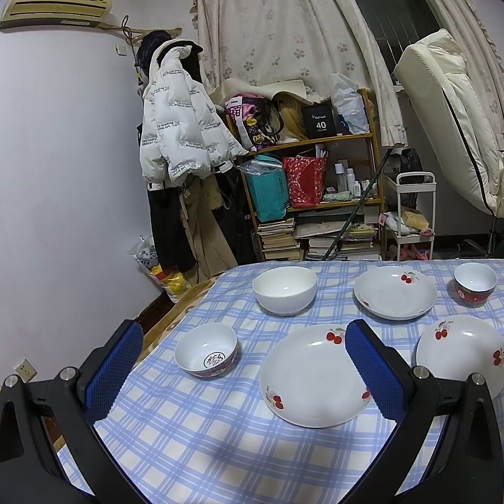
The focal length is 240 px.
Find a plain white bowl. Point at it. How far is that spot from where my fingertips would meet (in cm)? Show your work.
Where the fingertips would meet: at (244, 314), depth: about 13.1 cm
Plain white bowl: at (281, 300), depth: about 43.5 cm
Ahead = object depth - fingertip depth = 43.5 - 13.1 = 30.4 cm
Right of the fingertips: about 6.8 cm
Down from the fingertips: about 5.4 cm
Distance = sqrt(ahead^2 + right^2 + down^2) = sqrt(30.4^2 + 6.8^2 + 5.4^2) = 31.6 cm
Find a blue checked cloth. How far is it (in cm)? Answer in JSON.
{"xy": [190, 440], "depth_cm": 25.8}
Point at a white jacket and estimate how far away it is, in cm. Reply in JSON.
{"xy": [186, 138], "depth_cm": 84.8}
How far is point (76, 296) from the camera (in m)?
0.93
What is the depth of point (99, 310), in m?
1.03
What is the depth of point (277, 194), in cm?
113.0
